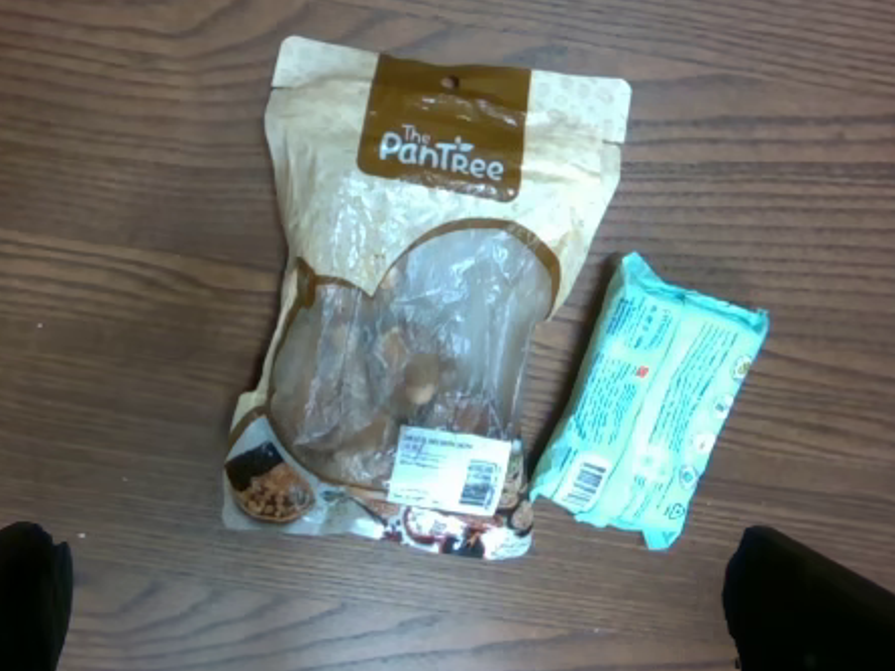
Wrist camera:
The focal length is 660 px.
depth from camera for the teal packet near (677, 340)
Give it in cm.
Around 29.2 cm.
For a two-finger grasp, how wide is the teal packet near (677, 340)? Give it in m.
Around 0.072 m.
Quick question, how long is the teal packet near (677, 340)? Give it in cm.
Around 11.8 cm.
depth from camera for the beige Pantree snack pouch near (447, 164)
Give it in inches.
Around 11.0 in.
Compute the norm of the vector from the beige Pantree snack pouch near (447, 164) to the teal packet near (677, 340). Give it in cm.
Around 12.9 cm.
